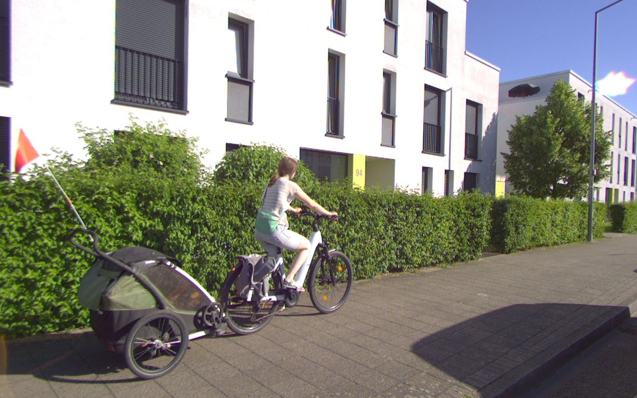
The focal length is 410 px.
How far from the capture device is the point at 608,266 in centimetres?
913

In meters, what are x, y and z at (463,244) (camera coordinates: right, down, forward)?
(3.22, 0.98, 9.17)

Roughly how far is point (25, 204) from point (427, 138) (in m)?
13.2

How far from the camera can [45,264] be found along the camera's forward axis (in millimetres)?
3863

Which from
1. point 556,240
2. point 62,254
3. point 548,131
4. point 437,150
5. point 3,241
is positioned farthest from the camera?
point 548,131

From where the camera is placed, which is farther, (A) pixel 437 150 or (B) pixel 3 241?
(A) pixel 437 150

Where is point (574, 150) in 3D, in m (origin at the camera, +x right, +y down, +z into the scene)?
(10.25, -1.87, 16.73)

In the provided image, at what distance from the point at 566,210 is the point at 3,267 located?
1525 cm

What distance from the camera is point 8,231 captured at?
3.67 meters

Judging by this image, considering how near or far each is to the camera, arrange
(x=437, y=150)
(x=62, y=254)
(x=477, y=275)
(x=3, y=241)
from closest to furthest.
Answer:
1. (x=3, y=241)
2. (x=62, y=254)
3. (x=477, y=275)
4. (x=437, y=150)

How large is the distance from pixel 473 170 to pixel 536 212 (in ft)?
17.6

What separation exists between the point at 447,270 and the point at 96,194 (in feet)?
20.4

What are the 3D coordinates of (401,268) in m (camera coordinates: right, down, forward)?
(1.64, 1.32, 8.13)

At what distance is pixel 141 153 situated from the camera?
5.47 metres

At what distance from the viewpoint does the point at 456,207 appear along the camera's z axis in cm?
898

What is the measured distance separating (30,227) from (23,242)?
143 millimetres

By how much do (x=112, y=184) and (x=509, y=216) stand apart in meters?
9.93

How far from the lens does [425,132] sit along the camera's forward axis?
48.9 ft

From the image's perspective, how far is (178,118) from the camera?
333 inches

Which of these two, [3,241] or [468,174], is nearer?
[3,241]

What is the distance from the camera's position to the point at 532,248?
472 inches

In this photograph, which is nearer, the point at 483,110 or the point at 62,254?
the point at 62,254

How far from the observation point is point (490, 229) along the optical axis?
1134cm
